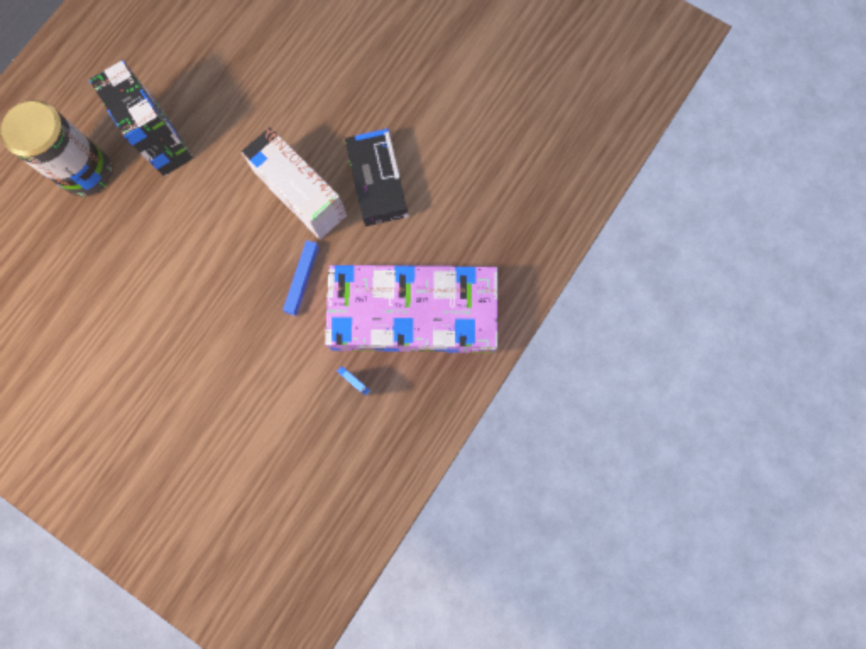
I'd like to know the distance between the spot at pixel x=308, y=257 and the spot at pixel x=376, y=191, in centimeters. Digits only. 11.3
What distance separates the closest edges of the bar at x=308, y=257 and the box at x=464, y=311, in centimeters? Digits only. 2.9
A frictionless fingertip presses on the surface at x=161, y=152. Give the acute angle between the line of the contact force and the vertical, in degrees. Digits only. 90
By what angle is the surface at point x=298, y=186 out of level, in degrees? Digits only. 0
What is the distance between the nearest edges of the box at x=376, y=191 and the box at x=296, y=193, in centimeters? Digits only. 1.9
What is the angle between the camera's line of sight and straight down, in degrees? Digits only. 11
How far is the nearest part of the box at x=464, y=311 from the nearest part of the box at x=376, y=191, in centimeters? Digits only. 6.2
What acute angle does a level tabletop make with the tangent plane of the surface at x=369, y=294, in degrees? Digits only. 0
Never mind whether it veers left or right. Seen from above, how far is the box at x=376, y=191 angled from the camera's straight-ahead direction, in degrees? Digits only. 8
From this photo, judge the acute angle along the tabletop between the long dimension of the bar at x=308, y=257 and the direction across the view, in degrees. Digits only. 74
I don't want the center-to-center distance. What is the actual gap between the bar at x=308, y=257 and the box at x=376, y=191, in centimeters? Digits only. 6.2
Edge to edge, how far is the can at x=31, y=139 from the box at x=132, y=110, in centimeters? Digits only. 4.5
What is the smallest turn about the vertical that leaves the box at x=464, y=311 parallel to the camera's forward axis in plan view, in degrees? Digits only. 84
